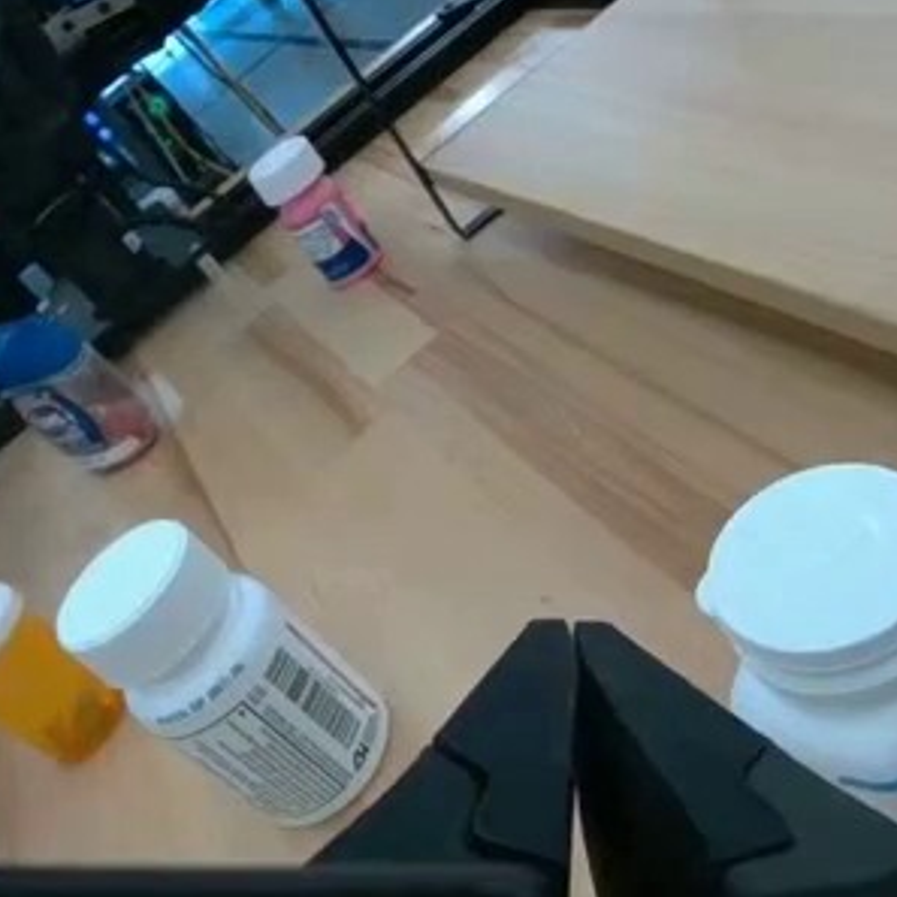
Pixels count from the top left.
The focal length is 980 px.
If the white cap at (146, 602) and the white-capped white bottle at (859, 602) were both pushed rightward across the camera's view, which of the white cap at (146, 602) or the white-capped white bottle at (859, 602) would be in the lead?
The white-capped white bottle
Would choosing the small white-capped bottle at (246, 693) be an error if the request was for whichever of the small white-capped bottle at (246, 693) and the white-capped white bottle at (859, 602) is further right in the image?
Yes
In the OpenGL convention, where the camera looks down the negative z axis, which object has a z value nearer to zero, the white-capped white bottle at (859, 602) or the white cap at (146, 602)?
The white-capped white bottle
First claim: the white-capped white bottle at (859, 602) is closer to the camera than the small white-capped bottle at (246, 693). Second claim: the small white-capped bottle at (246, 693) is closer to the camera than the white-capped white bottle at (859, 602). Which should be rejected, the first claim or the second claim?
The second claim
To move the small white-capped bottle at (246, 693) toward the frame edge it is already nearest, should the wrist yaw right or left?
Right
